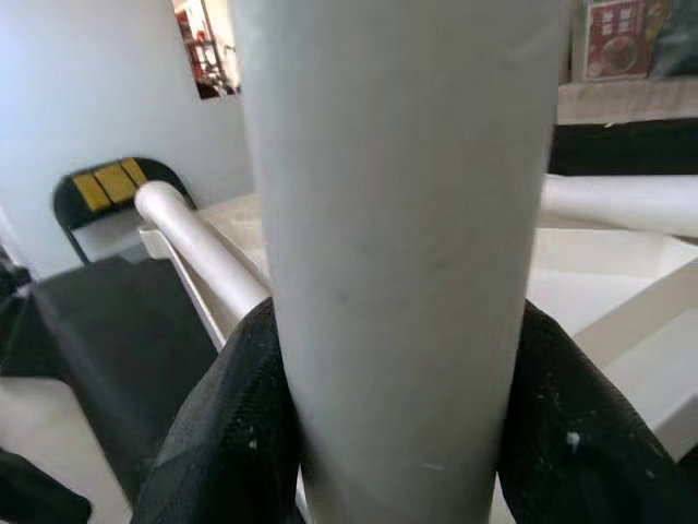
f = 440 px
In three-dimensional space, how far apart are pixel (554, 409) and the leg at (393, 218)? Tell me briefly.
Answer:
The straight-line distance between pixel (554, 409) and the leg at (393, 218) is 1.3 in.
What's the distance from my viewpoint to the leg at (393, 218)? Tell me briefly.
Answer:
The leg at (393, 218) appears at a camera distance of 2.0 in.
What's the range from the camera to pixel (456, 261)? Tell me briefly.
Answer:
Relative to the camera, pixel (456, 261) sits at a depth of 2.0 in.
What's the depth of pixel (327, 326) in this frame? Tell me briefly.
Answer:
From the lens, pixel (327, 326) is about 2.2 in away.
